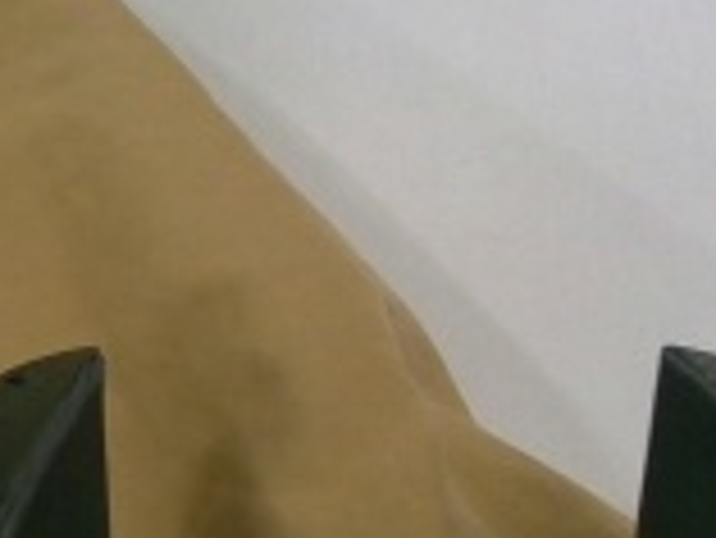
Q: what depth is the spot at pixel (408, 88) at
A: Approximately 20.9cm.
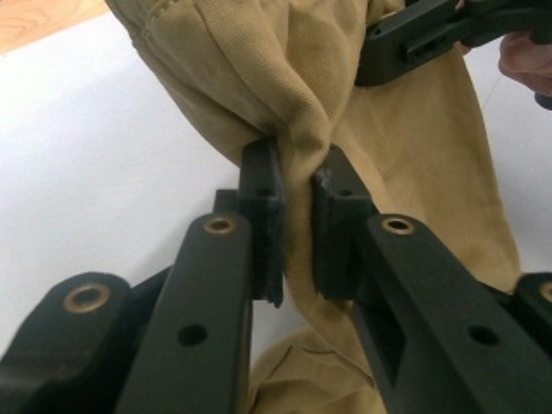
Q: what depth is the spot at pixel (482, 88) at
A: Approximately 34.3cm.
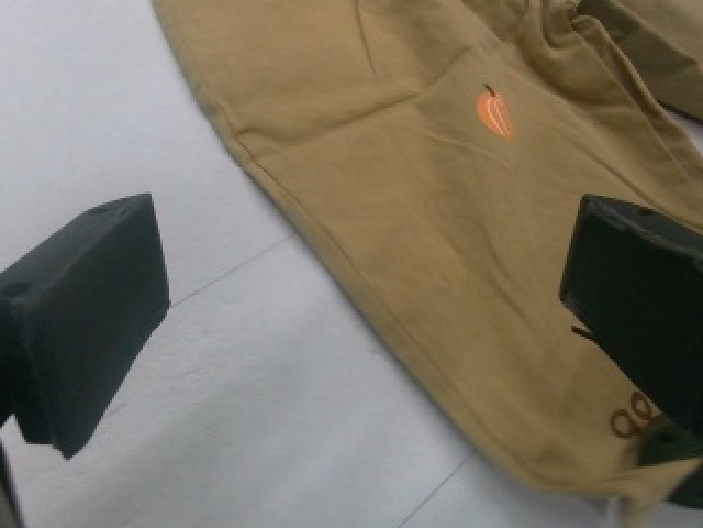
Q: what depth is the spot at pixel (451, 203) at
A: Approximately 18.9cm.
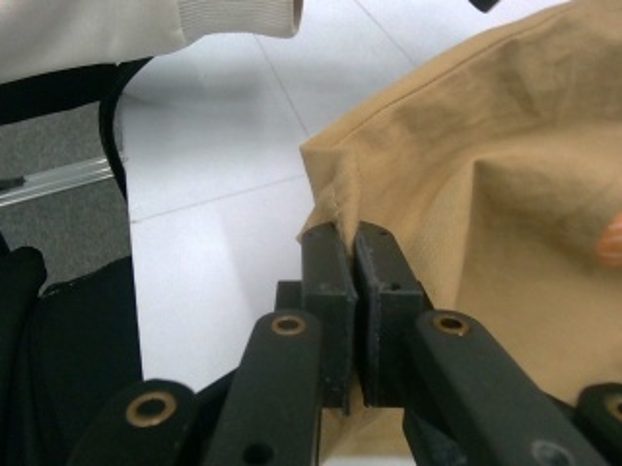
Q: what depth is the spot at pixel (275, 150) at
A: Approximately 24.7cm.
